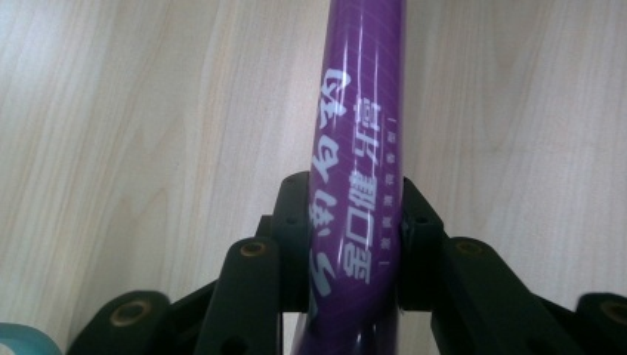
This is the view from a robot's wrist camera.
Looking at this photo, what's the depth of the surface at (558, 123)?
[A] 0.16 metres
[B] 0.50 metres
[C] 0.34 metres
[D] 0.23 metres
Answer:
A
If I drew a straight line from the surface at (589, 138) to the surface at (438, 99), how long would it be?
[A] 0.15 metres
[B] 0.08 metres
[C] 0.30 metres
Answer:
B
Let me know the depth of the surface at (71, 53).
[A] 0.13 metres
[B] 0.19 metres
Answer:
B
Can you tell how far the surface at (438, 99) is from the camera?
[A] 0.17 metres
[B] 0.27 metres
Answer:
A
